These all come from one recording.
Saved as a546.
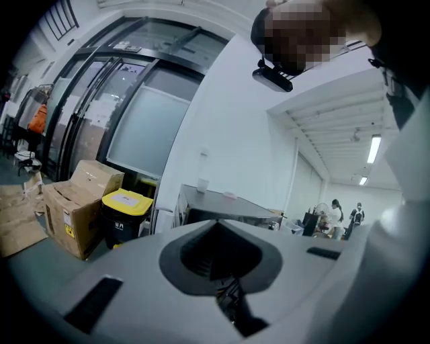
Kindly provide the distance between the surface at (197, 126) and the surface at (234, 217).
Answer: 40 inches
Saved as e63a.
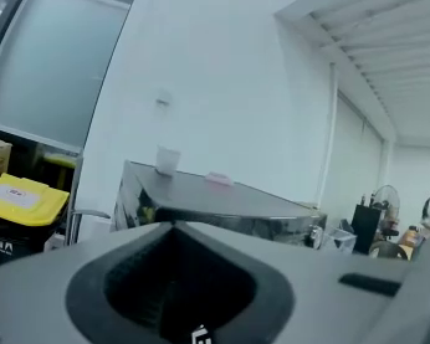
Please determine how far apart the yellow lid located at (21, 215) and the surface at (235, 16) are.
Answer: 68 inches
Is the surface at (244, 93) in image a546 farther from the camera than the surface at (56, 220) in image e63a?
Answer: yes
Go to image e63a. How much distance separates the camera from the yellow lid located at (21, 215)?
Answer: 18 inches
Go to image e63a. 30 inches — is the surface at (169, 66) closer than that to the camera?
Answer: no
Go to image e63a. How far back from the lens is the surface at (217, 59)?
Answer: 44 inches
